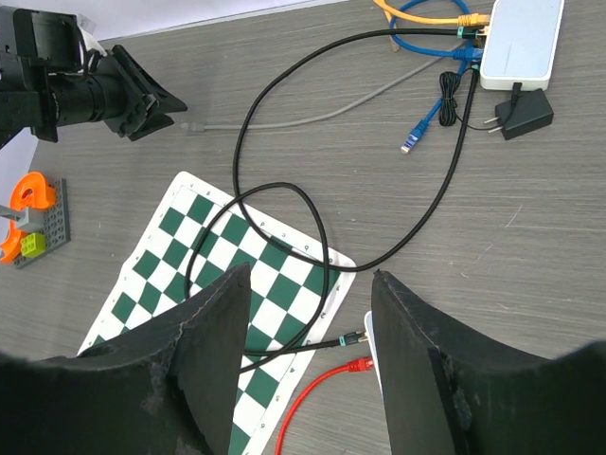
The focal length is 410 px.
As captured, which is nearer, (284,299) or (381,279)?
(381,279)

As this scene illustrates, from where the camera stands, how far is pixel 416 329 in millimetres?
86

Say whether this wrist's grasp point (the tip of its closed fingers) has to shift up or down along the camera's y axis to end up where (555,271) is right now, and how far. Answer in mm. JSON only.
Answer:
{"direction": "down", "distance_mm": 27}

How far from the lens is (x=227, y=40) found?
681mm

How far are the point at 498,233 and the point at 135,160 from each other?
22.41 inches

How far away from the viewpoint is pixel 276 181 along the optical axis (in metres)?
0.566

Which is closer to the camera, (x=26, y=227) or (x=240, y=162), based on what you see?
(x=240, y=162)

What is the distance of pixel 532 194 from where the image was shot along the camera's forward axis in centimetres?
42.5

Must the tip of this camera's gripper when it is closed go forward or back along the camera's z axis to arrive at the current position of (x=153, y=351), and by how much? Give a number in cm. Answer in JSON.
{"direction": "back", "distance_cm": 7.6}

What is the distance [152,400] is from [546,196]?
17.96 inches

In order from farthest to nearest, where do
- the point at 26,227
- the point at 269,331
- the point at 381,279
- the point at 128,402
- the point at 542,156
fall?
the point at 26,227, the point at 269,331, the point at 542,156, the point at 381,279, the point at 128,402

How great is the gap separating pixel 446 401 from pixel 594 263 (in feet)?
1.366

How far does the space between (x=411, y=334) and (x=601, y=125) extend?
0.456 metres

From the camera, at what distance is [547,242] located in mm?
408

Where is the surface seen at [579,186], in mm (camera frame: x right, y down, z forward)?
(284, -42, 408)

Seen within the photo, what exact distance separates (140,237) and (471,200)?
48.3 centimetres

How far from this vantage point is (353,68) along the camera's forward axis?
0.562 m

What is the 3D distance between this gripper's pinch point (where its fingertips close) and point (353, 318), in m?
0.338

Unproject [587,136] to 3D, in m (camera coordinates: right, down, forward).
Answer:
(0.298, -0.095, 0.417)

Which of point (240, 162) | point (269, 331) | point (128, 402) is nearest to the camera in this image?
point (128, 402)

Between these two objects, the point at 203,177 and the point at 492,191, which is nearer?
the point at 492,191

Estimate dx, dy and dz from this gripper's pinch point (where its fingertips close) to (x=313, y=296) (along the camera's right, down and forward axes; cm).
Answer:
(1.2, 6.6, 34.7)

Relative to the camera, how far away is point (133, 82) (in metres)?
0.535

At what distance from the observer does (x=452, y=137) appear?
478 millimetres

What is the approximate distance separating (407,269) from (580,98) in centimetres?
26.2

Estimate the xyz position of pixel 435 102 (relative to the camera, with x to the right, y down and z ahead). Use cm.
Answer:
(16.3, -15.3, 49.9)

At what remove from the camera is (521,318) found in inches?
15.77
